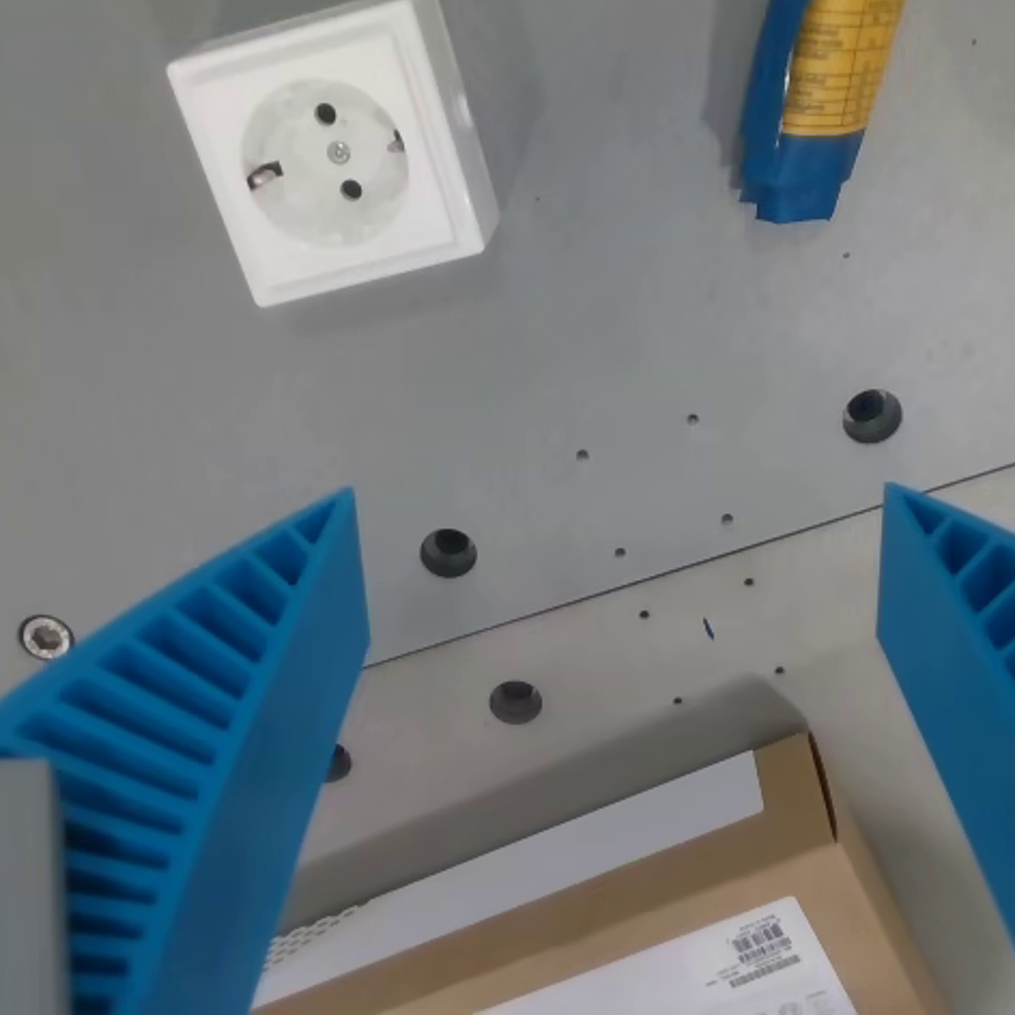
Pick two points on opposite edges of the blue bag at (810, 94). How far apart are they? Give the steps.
Actual span ≈ 3.4 cm
Edge pixels: (749, 77), (871, 111)
Span in the image = √((871 − 749)² + (111 − 77)²) = 127 px
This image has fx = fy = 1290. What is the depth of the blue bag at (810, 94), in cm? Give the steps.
Distance = focal length × actual span ÷ span in the image = 1290 × 3.4 ÷ 127 = 34.5 cm
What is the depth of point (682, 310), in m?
0.386
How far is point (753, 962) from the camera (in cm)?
41.3
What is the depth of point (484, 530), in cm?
41.7
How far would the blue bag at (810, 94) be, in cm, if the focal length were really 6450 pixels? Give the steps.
Distance = focal length × actual span ÷ span in the image = 6450 × 3.4 ÷ 127 = 172.7 cm
